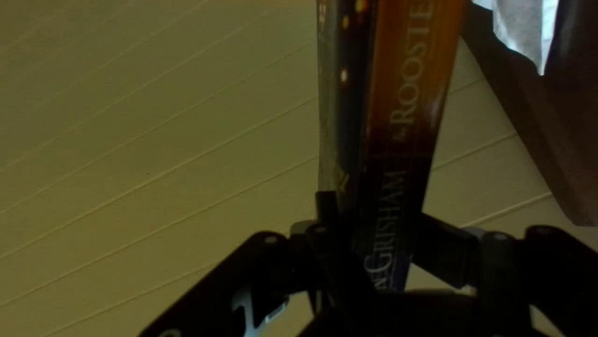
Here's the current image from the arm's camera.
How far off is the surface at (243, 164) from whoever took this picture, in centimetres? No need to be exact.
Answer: I'd estimate 49cm.
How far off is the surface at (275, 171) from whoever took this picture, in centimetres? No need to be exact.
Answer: I'd estimate 48cm.
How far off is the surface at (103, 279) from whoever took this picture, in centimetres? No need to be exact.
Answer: I'd estimate 53cm.
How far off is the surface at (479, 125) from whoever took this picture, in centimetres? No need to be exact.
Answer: I'd estimate 43cm.
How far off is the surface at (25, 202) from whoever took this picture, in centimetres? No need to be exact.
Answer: I'd estimate 57cm.
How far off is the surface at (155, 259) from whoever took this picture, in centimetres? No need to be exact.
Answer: I'd estimate 51cm.
